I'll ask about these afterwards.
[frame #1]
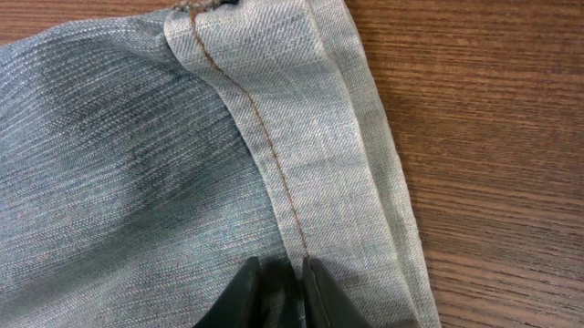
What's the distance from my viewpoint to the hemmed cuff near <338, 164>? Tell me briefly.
Approximately 98 millimeters.
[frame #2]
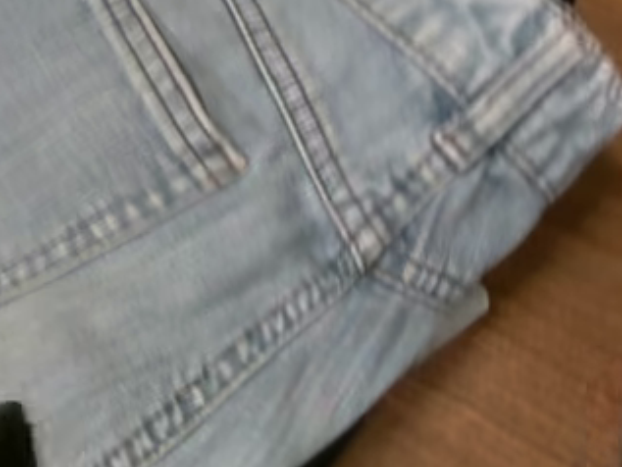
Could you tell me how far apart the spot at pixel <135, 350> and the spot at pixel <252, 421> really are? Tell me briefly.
38 millimeters or so.
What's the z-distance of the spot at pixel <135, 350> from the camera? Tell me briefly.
Around 181 millimeters.
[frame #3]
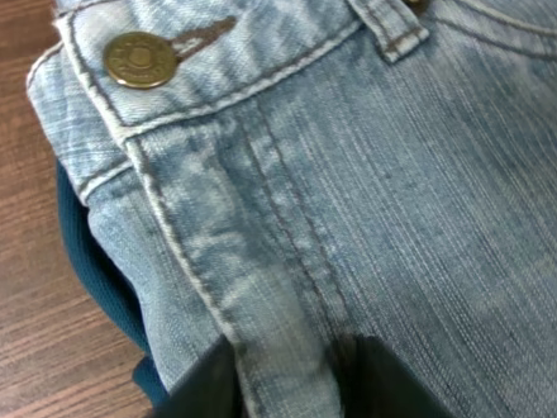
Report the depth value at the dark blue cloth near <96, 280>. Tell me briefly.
Close to 133 millimeters.
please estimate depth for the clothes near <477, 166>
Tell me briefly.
100 millimeters.
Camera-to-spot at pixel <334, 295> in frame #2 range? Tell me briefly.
Somewhere near 179 millimeters.
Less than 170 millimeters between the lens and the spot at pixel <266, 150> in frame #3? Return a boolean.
true
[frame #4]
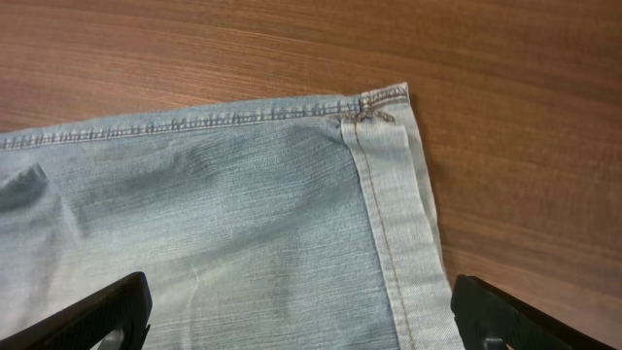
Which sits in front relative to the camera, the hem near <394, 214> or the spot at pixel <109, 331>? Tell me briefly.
The spot at pixel <109, 331> sits closer.
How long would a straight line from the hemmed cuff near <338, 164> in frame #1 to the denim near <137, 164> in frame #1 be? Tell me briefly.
Around 66 millimeters, point to point.
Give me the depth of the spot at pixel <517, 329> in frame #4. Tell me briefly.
I'd estimate 68 millimeters.
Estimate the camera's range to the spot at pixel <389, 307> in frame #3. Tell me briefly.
It's roughly 95 millimeters from the lens.
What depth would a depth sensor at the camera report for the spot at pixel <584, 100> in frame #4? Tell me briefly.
216 millimeters or so.
